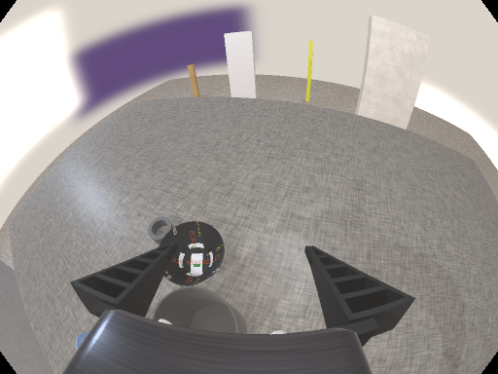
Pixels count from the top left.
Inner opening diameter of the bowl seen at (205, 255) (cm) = 10.0 centimetres
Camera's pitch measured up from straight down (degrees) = 44 deg
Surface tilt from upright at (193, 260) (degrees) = 90 deg
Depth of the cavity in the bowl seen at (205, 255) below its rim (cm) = 3.5 centimetres
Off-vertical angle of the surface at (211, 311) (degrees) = 89 deg
